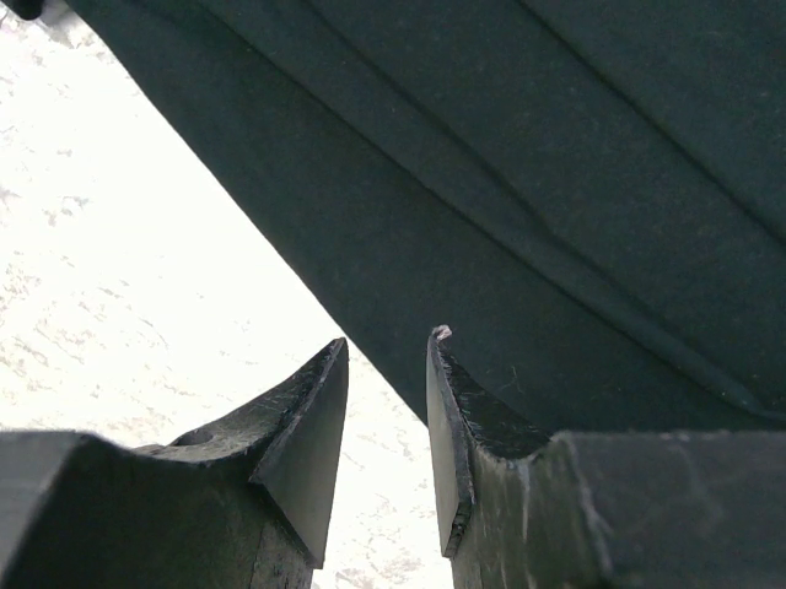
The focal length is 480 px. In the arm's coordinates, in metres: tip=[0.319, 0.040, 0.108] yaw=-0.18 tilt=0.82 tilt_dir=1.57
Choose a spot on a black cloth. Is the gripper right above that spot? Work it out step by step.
Black cloth: pixel (547, 178)
Spot straight below the gripper: (431, 315)
Gap right in the picture ≈ 0.055 m
Gap up in the picture ≈ 0.066 m
Picture right, in the arm's axes = (cos(yaw), sin(yaw)) = (cos(-0.18), sin(-0.18)) = (0.984, -0.179)
Picture up, in the arm's axes = (-sin(yaw), cos(yaw)) = (0.179, 0.984)
Move = gap right · picture right + gap up · picture up = 0.055 · (0.984, -0.179) + 0.066 · (0.179, 0.984) = (0.066, 0.055) m
Goal = tip + move = (0.319, 0.040) + (0.066, 0.055) = (0.385, 0.095) m
Length of the move = √(0.066² + 0.055²) = 0.086 m
Lined up (within 0.02 m)? 0.086 ≥ 0.02, so no
